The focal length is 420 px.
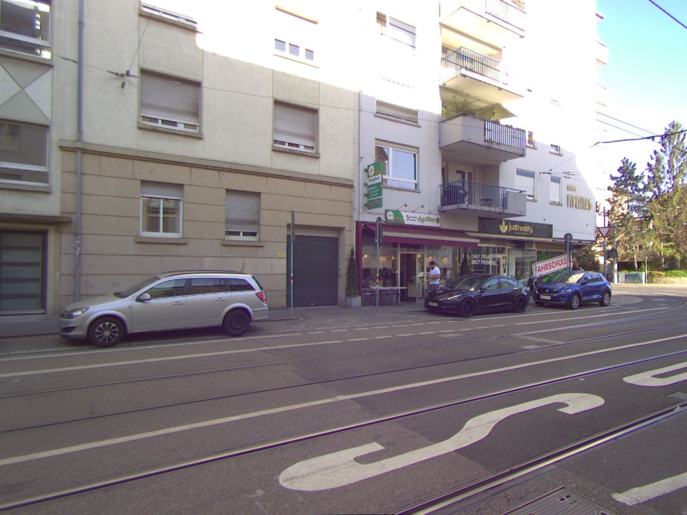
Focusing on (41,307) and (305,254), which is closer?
(41,307)

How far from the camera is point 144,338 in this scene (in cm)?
961

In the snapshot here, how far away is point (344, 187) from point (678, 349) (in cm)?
1179

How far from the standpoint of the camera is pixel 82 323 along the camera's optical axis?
8.96 m

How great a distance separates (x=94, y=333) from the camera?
9.06m

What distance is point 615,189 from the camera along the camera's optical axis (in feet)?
181

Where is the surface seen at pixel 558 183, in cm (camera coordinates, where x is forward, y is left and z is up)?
(2365, -1239, 412)

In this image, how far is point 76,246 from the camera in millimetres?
12142

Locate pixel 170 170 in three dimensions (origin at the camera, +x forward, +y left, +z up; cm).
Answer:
(1343, 530, 258)

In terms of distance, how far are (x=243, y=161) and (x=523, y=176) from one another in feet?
49.6

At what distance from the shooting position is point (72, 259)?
1217 centimetres

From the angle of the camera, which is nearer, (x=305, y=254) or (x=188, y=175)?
(x=188, y=175)

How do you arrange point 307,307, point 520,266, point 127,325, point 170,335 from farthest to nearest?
point 520,266 > point 307,307 > point 170,335 > point 127,325

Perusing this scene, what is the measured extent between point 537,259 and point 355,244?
1394 centimetres

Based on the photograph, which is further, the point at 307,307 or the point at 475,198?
the point at 475,198

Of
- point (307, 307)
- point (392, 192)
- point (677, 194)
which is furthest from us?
point (677, 194)

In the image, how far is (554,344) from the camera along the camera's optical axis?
7.96 m

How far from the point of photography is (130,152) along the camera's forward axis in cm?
1283

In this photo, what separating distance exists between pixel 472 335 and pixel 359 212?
863 centimetres

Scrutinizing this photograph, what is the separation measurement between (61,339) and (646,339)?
40.5 feet

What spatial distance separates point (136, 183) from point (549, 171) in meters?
20.6

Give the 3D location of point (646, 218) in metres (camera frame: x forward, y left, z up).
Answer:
(51.81, -38.86, 4.87)

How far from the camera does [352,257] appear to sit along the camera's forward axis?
16.5 m
